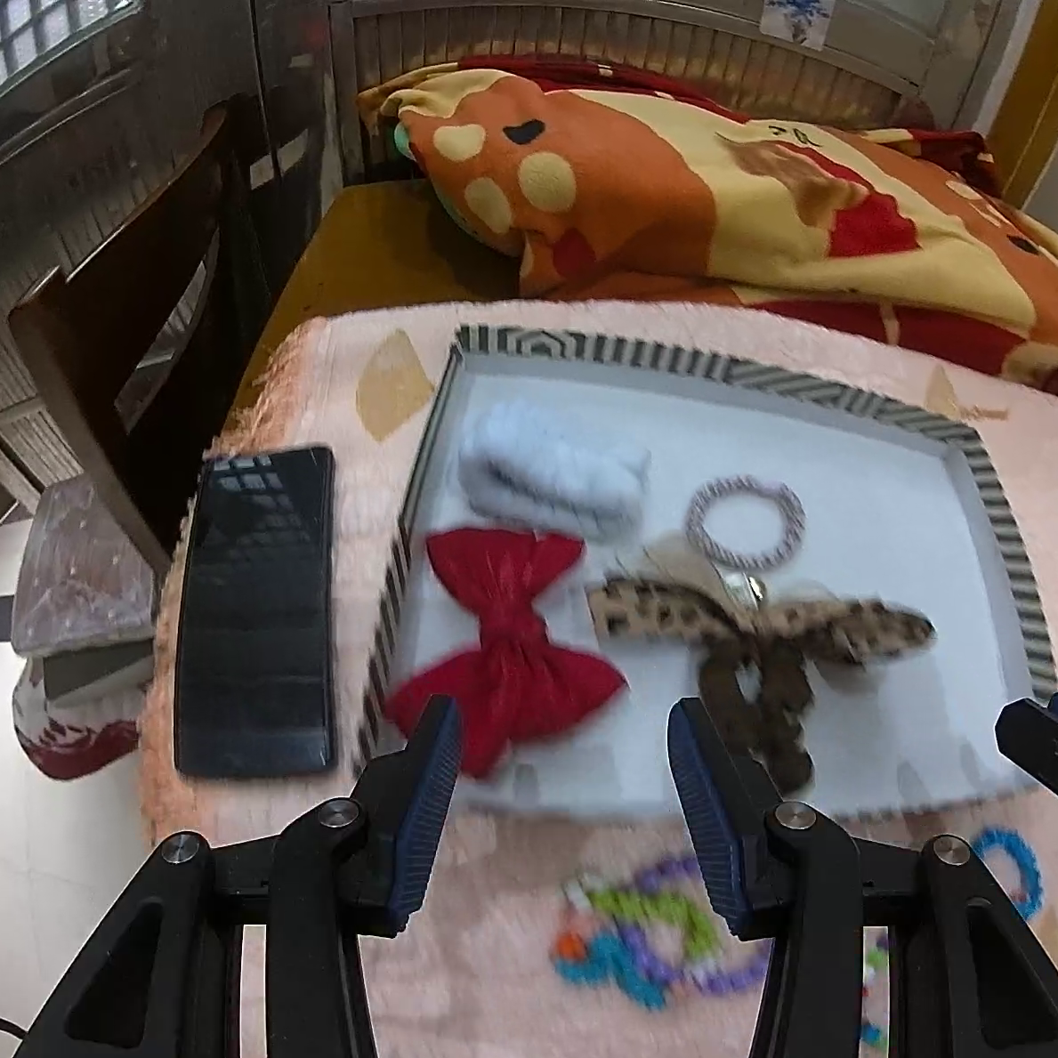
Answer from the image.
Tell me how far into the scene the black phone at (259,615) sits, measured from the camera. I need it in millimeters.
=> Approx. 209mm
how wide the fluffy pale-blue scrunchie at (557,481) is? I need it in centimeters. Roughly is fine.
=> Approx. 5cm
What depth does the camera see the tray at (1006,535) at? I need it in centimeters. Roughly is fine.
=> Approx. 25cm
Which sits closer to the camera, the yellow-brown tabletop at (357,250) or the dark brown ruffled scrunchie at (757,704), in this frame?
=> The dark brown ruffled scrunchie
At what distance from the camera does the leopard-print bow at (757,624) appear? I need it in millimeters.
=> Approx. 214mm
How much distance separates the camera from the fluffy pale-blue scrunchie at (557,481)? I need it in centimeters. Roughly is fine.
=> Approx. 22cm
